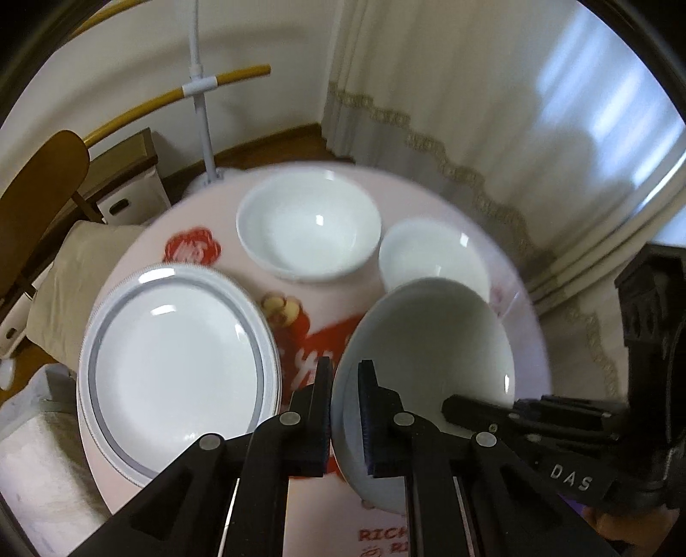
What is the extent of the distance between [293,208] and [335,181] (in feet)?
0.176

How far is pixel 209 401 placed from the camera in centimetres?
21.5

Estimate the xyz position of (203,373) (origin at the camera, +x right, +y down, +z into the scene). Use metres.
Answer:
(-0.131, 0.068, 0.222)

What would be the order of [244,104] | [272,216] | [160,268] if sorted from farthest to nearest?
[244,104] → [272,216] → [160,268]

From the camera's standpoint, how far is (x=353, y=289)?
0.301 meters

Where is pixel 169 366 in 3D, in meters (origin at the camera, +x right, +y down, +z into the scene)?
(-0.168, 0.064, 0.217)

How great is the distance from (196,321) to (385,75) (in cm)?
122.1

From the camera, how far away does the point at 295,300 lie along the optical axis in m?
0.282

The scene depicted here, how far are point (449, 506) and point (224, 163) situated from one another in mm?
1611

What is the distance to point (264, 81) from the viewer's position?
1.003 meters

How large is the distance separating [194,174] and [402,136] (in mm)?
1075

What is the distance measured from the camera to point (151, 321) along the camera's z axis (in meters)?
0.220

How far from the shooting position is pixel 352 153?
1315mm

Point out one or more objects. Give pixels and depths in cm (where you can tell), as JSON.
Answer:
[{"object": "storage box", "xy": [129, 189], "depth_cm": 71.9}, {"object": "white pole stand", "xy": [206, 124], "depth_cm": 81.2}, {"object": "curtain", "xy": [515, 107], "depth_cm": 58.1}, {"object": "wooden chair", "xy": [43, 193]}, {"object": "smaller white bowl", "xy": [429, 253], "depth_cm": 30.7}, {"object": "large white bowl", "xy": [309, 227], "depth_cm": 28.0}]

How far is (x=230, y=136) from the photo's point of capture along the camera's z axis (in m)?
1.186

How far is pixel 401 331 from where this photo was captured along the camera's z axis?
159 millimetres

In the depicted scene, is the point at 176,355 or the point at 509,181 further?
the point at 509,181

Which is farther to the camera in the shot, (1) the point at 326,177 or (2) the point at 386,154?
(2) the point at 386,154
